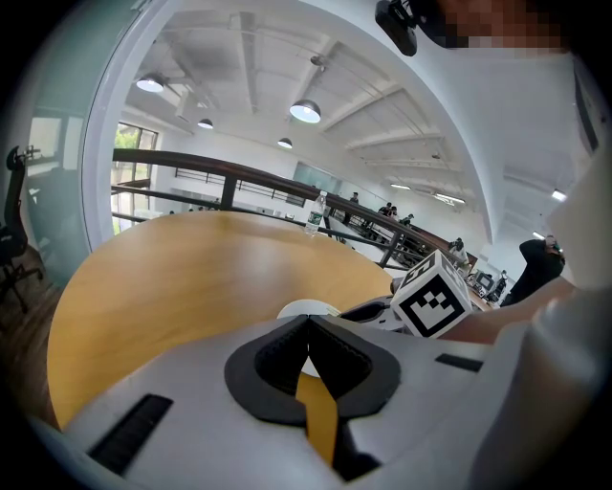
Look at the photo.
[request] Order the surface at (376, 151) and the plate seen at (304, 309) by distance to the camera: which is closest?
[reply] plate seen at (304, 309)
[request] Tell me how far it is between the surface at (313, 213) and the surface at (356, 151). Use millimeters.
[reply] 6786
[request] How far back from the lens is the surface at (313, 213), in millimeters?
[reply] 683
[request] When you look at this photo, can you tell me which of the two, the surface at (356, 151) or the surface at (181, 218), is positioned farther away from the camera that took it?
[reply] surface at (356, 151)
[request] Report the depth value at the surface at (208, 296). Use millimeters.
[reply] 217
[request] From the camera's point of view, is the surface at (344, 130) more than 10000mm away? Yes or no?
[reply] no
[request] What's the depth of the surface at (211, 301) in this frame, in millimeters?
[reply] 209
